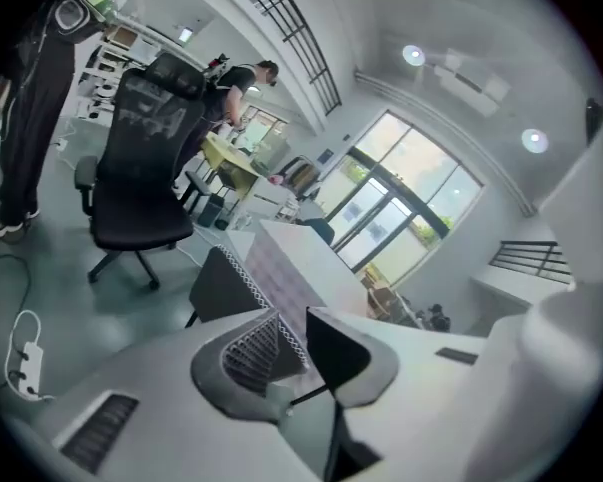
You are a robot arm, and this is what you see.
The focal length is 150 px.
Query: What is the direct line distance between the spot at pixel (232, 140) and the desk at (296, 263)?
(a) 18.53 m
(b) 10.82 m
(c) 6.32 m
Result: c
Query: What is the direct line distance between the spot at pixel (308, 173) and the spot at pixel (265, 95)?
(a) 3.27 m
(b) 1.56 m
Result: a
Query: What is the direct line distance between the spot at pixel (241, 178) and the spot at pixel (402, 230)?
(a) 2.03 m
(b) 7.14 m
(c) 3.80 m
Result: c
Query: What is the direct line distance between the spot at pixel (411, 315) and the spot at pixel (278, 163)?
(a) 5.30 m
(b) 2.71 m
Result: a
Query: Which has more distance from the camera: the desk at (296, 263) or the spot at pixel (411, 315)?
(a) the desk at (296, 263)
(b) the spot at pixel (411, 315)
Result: b
